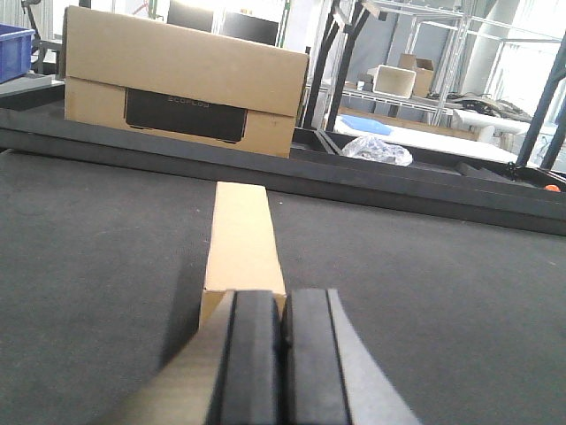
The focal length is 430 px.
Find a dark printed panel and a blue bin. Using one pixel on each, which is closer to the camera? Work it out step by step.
Dark printed panel: at (184, 116), depth ≈ 91.8 cm
Blue bin: at (13, 48), depth ≈ 157.2 cm
Depths: 91.8 < 157.2
Closer to the camera: dark printed panel
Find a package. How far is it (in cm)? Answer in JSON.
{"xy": [240, 235], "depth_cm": 36.2}
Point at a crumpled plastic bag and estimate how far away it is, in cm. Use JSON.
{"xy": [378, 149], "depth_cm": 178.7}
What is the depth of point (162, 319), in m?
0.47
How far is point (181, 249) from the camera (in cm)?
63.3
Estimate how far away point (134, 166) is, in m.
0.91
